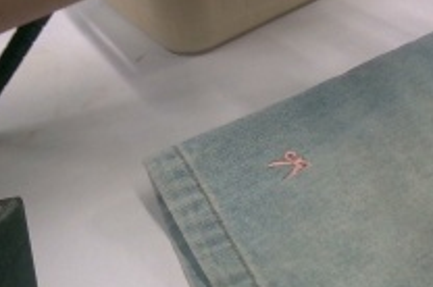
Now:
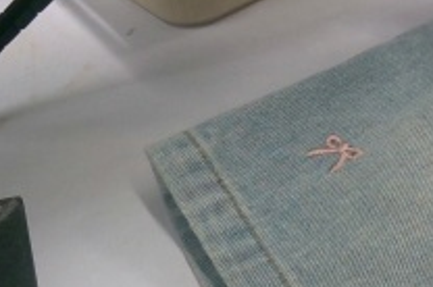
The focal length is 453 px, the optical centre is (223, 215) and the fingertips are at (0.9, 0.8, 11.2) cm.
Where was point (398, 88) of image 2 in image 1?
[344, 113]
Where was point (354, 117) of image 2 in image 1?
[308, 136]
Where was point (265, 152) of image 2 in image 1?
[236, 163]
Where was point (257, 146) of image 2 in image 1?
[229, 158]
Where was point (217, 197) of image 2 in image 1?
[195, 197]
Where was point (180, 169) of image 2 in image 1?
[168, 175]
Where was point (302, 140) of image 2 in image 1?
[266, 154]
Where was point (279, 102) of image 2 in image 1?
[249, 124]
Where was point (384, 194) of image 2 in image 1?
[322, 197]
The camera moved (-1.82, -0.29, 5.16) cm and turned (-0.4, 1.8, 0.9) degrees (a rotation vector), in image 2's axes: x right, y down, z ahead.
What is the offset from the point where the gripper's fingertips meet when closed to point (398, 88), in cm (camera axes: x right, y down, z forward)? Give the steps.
In image 1: (344, 113)
Lens distortion: small
With the camera's turn undone = (344, 113) rotated by (0.4, -1.8, -0.9) degrees = (327, 109)
Parallax in x = 327 - 398 = -71 px
Pixels from centre = 327 - 223 = 104 px
Depth = (focal length × move right - pixels from centre × move ahead) / parallax = (453 × (-1.82) - 104 × 5.16) / (-71) = (-824.46 - 536.64) / (-71) = -1361.1 / (-71) = 19.2 cm
Right of the camera = (x - centre x) × depth / focal length = (398 - 223) × 19.2 / 453 = 7.4 cm
Down from the camera = (y - centre y) × depth / focal length = (88 - 215) × 19.2 / 453 = -5.4 cm
From the fingertips = (right, down, depth) - fingertips = (7.4, -5.4, 19.2) - (0.9, 0.8, 11.2) = (6.5, -6.2, 8.0) cm
Between the fingers? no
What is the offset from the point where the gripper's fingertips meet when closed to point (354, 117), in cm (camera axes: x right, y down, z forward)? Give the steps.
In image 1: (308, 136)
Lens distortion: small
With the camera's turn undone = (308, 136) rotated by (0.4, -1.8, -0.9) degrees = (292, 132)
Parallax in x = 292 - 354 = -62 px
Pixels from centre = 292 - 223 = 69 px
Depth = (focal length × move right - pixels from centre × move ahead) / parallax = (453 × (-1.82) - 69 × 5.16) / (-62) = (-824.46 - 356.04) / (-62) = -1180.5 / (-62) = 19.0 cm
Right of the camera = (x - centre x) × depth / focal length = (354 - 223) × 19.0 / 453 = 5.5 cm
Down from the camera = (y - centre y) × depth / focal length = (117 - 215) × 19.0 / 453 = -4.1 cm
From the fingertips = (right, down, depth) - fingertips = (5.5, -4.1, 19.0) - (0.9, 0.8, 11.2) = (4.6, -4.9, 7.8) cm
Between the fingers? no
